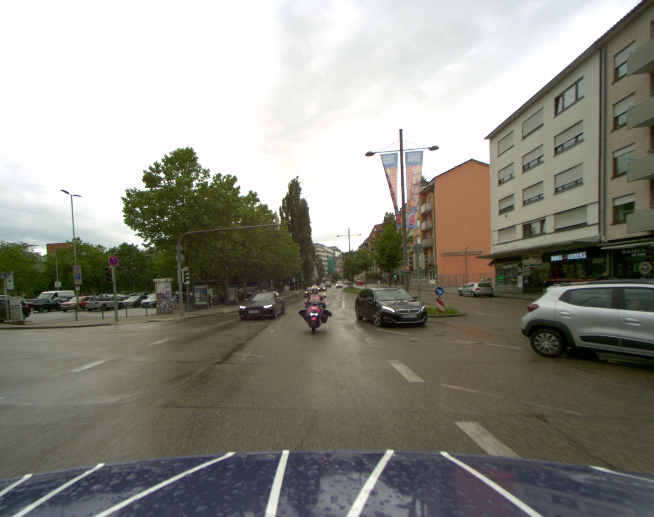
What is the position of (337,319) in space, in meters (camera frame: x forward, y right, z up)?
(15.69, 0.43, -3.15)

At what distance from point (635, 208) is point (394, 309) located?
18493 millimetres

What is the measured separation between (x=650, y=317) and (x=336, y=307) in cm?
1770

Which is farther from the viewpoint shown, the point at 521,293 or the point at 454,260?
the point at 454,260

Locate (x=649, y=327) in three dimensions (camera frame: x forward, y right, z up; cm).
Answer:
(554, 504, -115)

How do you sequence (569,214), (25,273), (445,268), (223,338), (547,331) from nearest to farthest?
1. (547,331)
2. (223,338)
3. (569,214)
4. (445,268)
5. (25,273)

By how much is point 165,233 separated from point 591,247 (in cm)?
2977

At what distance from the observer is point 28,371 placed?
590 centimetres

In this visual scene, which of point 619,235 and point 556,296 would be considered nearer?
point 556,296

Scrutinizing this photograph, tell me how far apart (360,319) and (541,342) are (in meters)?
8.15

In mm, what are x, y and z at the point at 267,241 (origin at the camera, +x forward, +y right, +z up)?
(38080, -7606, 2010)

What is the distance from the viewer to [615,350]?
5787mm

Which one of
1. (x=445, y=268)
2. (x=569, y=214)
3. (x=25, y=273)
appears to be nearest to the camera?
(x=569, y=214)

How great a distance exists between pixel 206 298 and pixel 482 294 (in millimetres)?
25146

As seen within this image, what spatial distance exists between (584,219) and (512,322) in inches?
651

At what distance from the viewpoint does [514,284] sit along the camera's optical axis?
3246 cm

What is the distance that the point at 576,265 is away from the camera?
3152cm

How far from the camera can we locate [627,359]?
572 cm

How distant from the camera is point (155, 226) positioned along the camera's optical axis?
2360cm

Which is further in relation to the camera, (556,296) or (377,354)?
(377,354)

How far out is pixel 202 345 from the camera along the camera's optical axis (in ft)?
29.4

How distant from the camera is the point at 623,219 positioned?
22163 millimetres

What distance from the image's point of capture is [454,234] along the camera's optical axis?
52.4 metres
